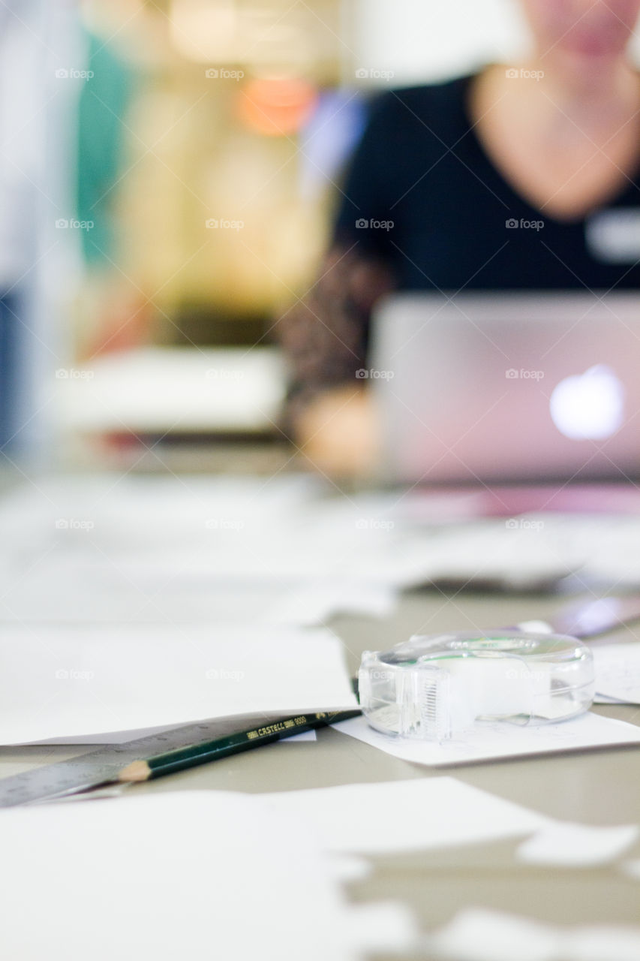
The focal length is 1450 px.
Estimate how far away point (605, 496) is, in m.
0.995
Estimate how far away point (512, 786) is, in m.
0.548
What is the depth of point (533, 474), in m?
0.990
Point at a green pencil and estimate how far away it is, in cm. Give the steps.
Pixel: (226, 745)
Edge pixels: (113, 778), (359, 711)
Apparent span = sqrt((359 - 113)^2 + (778 - 711)^2) = 255 px
Real span: about 10.0 cm
Depth = focal length * real span / apparent span = 1450 * 10.0 / 255 = 56.9 cm
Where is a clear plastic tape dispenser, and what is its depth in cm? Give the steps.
Pixel: (474, 682)
Edge pixels: (360, 692), (593, 671)
Apparent span = sqrt((593 - 360)^2 + (692 - 671)^2) = 234 px
Real span: about 9.7 cm
Depth = focal length * real span / apparent span = 1450 * 9.7 / 234 = 60.1 cm
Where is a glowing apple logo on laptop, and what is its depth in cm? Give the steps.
Pixel: (589, 405)
Edge pixels: (558, 429), (618, 380)
Apparent span = sqrt((618 - 558)^2 + (429 - 380)^2) = 77 px
Real span: about 4.8 cm
Depth = focal length * real span / apparent span = 1450 * 4.8 / 77 = 90.4 cm
